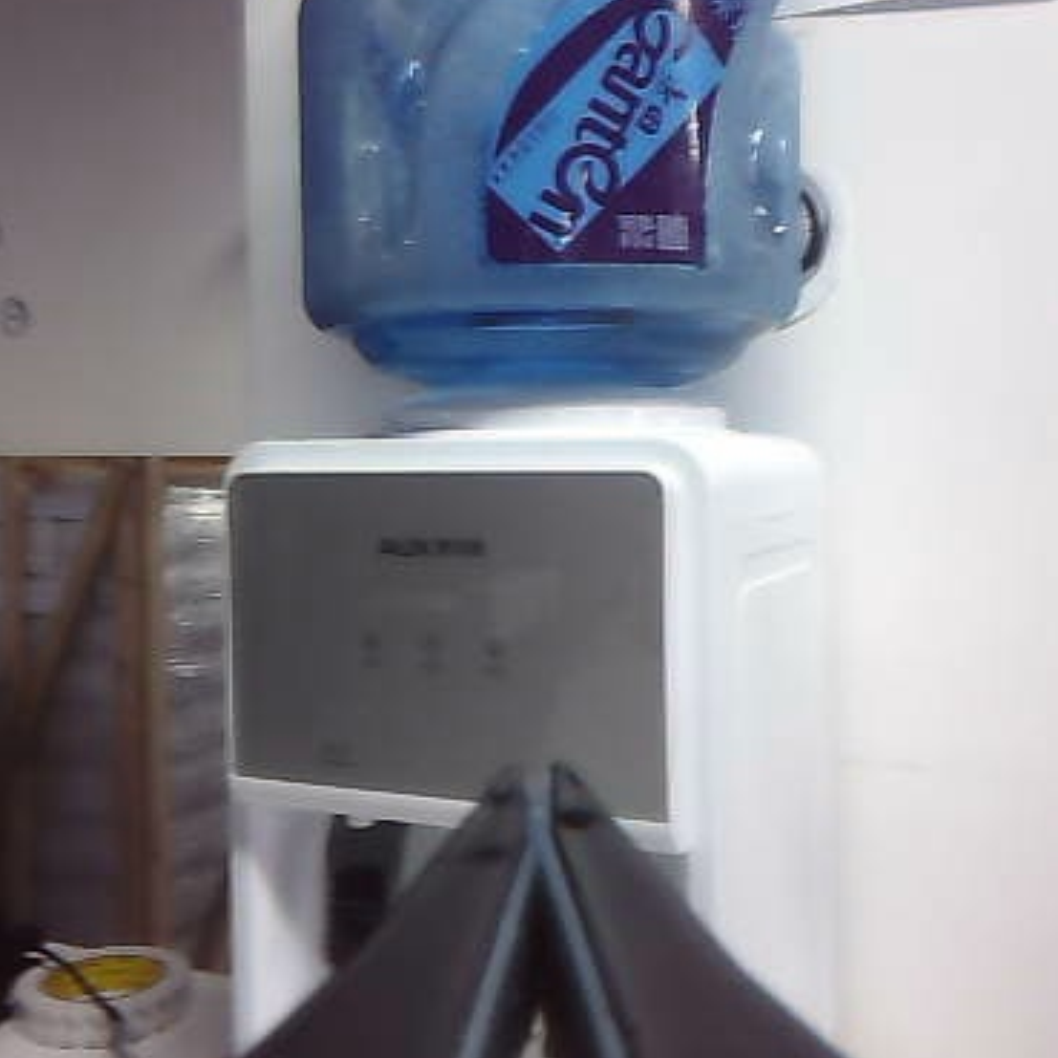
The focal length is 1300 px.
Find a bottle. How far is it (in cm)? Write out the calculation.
Location: (549, 90)
Endpoints: (301, 81), (794, 75)
Size in the image = sqrt((794 - 301)^2 + (81 - 75)^2) = 493 px
Real size: about 25.0 cm
Distance from the camera = focal length * real size / size in the image = 1300 * 25.0 / 493 = 65.9 cm
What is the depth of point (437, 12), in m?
0.613
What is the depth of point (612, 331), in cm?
64.1
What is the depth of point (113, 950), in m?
0.954
